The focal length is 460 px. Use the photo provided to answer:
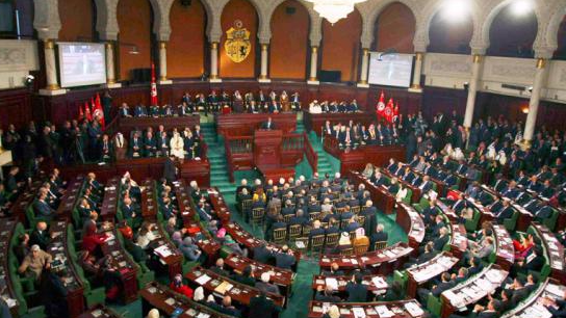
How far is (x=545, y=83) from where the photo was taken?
19502 mm

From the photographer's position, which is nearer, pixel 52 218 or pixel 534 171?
pixel 52 218

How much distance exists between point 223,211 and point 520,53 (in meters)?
16.0

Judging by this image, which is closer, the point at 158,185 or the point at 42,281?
the point at 42,281

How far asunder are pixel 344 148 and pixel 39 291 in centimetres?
1443

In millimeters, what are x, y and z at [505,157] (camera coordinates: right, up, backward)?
(8850, 60, -18391)

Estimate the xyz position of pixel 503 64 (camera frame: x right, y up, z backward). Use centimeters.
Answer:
(1004, 429, -2108)

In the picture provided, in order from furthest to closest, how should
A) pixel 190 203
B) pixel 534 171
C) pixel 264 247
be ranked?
pixel 534 171 > pixel 190 203 > pixel 264 247

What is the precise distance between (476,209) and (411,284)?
5.37 meters

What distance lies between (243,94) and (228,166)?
6.95m

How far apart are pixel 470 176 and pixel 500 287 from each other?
7.94 meters

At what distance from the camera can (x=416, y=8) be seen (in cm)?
2287

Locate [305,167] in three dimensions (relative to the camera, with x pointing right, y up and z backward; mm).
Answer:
(997, -397, -20568)

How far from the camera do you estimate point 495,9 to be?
20260 mm

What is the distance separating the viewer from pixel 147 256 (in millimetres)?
11050

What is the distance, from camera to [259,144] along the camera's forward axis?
781 inches

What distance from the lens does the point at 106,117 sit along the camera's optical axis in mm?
20098

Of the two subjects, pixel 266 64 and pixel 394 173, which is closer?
pixel 394 173

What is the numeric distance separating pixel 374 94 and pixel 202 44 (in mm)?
9649

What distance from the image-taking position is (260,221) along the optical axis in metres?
15.5

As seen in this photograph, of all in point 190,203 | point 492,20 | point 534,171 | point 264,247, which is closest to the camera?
point 264,247

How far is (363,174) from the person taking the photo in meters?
19.2

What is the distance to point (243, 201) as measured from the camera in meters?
15.4
